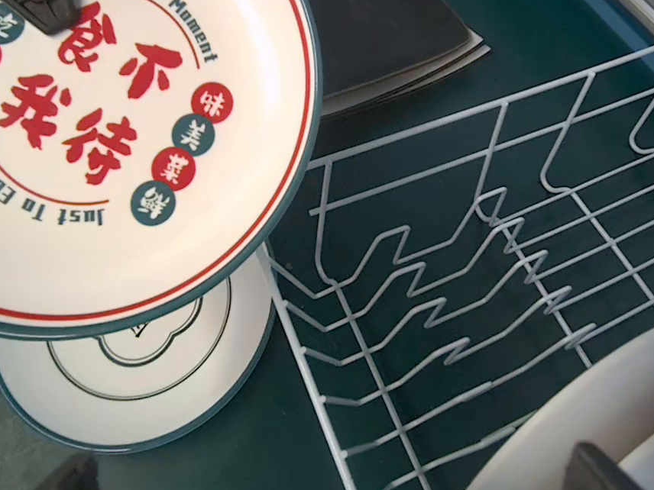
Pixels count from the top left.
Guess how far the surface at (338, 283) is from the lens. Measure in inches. 16 in
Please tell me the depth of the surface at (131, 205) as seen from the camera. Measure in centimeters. 21 cm
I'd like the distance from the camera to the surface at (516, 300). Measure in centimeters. 42 cm
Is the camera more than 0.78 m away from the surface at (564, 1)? no
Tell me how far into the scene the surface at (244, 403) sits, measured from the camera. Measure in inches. 15 in
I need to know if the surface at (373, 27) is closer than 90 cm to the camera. yes
